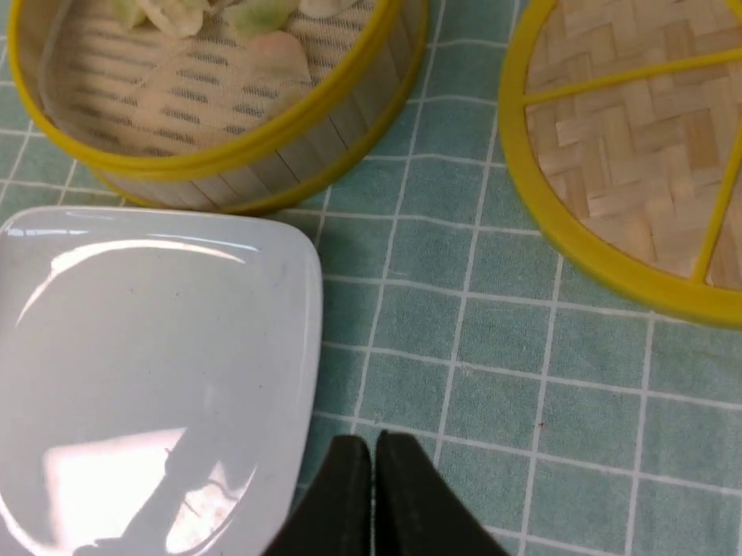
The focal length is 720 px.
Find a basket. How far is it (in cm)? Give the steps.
Location: (147, 101)
Edges: (26, 106), (402, 106)
Apparent span = 402 - 26 = 376 px
Real span: about 22.8 cm
Depth = focal length * real span / apparent span = 720 * 22.8 / 376 = 43.7 cm
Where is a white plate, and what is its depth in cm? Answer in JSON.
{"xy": [115, 453], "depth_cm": 42.9}
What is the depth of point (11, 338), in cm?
47.2
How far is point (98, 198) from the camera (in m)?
0.49
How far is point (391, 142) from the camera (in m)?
0.44
